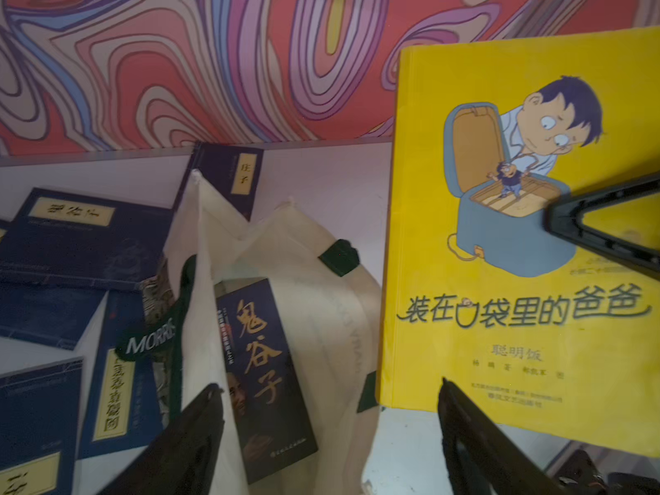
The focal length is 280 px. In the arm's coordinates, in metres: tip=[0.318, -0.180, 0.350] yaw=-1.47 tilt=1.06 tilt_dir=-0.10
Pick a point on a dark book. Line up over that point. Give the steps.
Dark book: at (270, 413)
Where the gripper would land: (246, 421)
Error right in the image: about 0.027 m
Error up in the image: about 0.007 m
Image right, in the arm's axes = (cos(yaw), sin(yaw)) = (cos(-1.47), sin(-1.47)) = (0.101, -0.995)
Image up, in the arm's axes = (-sin(yaw), cos(yaw)) = (0.995, 0.101)
Move = error right * image right + error up * image up = 0.027 * (0.101, -0.995) + 0.007 * (0.995, 0.101) = (0.010, -0.026) m
Goal = tip + move = (0.318, -0.180) + (0.010, -0.026) = (0.328, -0.206) m
Distance to move = sqrt(0.010^2 + (-0.026)^2) = 0.028 m
Lined up before moving (within 0.02 m)? 0.028 >= 0.02, so no
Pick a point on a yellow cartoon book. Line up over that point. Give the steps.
Yellow cartoon book: at (526, 121)
Where the gripper would land: (246, 421)
Error right in the image: about 0.108 m
Error up in the image: about 0.136 m
Image right, in the arm's axes = (cos(yaw), sin(yaw)) = (cos(-1.47), sin(-1.47)) = (0.101, -0.995)
Image up, in the arm's axes = (-sin(yaw), cos(yaw)) = (0.995, 0.101)
Move = error right * image right + error up * image up = 0.108 * (0.101, -0.995) + 0.136 * (0.995, 0.101) = (0.146, -0.094) m
Goal = tip + move = (0.318, -0.180) + (0.146, -0.094) = (0.464, -0.274) m
Distance to move = sqrt(0.146^2 + (-0.094)^2) = 0.174 m
Lined up before moving (within 0.02 m)? 0.174 >= 0.02, so no
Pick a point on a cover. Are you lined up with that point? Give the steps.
Cover: at (3, 421)
Where the gripper would land: (246, 421)
Error right in the image: about -0.249 m
Error up in the image: about -0.001 m
Image right, in the arm's axes = (cos(yaw), sin(yaw)) = (cos(-1.47), sin(-1.47)) = (0.101, -0.995)
Image up, in the arm's axes = (-sin(yaw), cos(yaw)) = (0.995, 0.101)
Move = error right * image right + error up * image up = -0.249 * (0.101, -0.995) + (-0.001) * (0.995, 0.101) = (-0.026, 0.248) m
Goal = tip + move = (0.318, -0.180) + (-0.026, 0.248) = (0.292, 0.068) m
Distance to move = sqrt((-0.026)^2 + 0.248^2) = 0.249 m
Lined up (within 0.02 m)? 0.249 >= 0.02, so no
